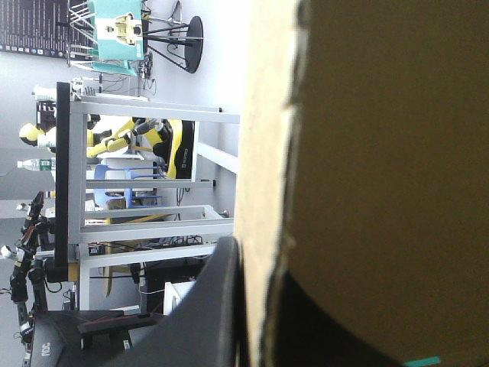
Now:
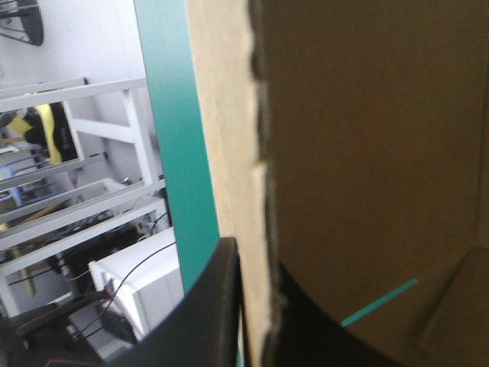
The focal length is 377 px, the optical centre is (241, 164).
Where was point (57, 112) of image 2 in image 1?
[187, 132]
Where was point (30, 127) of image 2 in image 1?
[160, 141]
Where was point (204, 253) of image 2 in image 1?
hidden
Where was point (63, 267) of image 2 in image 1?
[142, 278]
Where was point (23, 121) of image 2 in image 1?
[157, 134]
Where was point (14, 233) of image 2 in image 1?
[113, 230]
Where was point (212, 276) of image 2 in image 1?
on the gripper
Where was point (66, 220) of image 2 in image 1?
[160, 233]
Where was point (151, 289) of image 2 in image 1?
hidden
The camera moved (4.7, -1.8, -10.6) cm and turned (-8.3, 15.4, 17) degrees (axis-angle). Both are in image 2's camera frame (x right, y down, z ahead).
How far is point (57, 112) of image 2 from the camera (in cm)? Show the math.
Same point in image 1: (187, 132)
Lens distortion: small
Corrected for the turn = (187, 132) rotated by (8.3, -15.4, -17) degrees = (59, 107)
Disparity in y = 107 - 112 = -5 px, too small to triangulate
Depth by eye ≈ 286.1 cm
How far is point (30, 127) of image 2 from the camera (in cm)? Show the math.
Same point in image 1: (160, 141)
Lens distortion: small
Corrected for the turn = (160, 141) rotated by (8.3, -15.4, -17) degrees = (31, 125)
Disparity in y = 125 - 127 = -2 px, too small to triangulate
Depth by eye ≈ 314.0 cm
